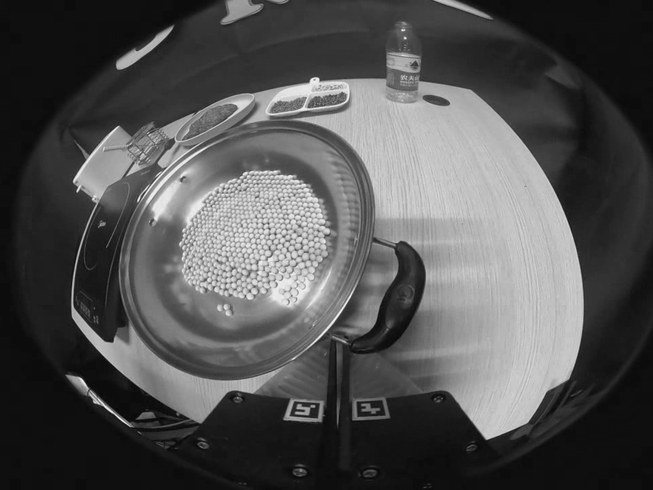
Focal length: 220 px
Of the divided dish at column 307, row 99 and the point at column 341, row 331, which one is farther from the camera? The divided dish at column 307, row 99.
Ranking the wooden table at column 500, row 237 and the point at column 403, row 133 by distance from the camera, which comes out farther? The point at column 403, row 133.
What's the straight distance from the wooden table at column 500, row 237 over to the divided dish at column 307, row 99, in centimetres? 40.8 cm.
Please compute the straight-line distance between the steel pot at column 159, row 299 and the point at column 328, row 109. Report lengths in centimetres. 40.3 cm.
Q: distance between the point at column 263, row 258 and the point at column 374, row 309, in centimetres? 11.4 cm.
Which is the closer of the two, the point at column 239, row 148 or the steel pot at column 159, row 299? The steel pot at column 159, row 299.
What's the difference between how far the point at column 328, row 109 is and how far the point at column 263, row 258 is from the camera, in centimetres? 11.0 cm.
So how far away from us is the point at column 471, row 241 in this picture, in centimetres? 18.3 cm.
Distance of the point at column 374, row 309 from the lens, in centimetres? 17.5 cm.
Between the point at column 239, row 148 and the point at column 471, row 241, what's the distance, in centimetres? 28.7 cm.
